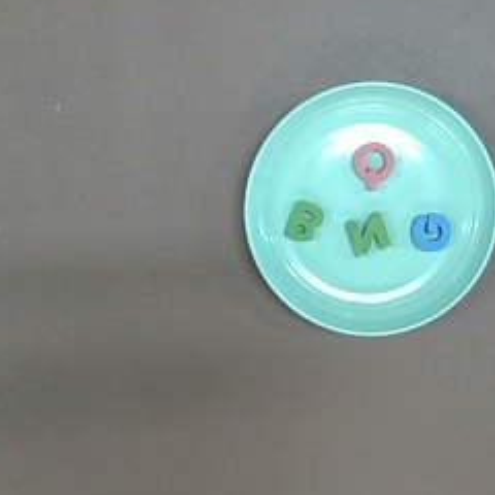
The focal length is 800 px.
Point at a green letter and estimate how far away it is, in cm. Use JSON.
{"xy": [374, 232], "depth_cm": 63.8}
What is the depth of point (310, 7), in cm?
62.3
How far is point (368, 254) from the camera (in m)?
0.64
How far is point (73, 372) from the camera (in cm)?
66.1
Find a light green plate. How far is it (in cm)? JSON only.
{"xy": [374, 190], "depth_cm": 63.5}
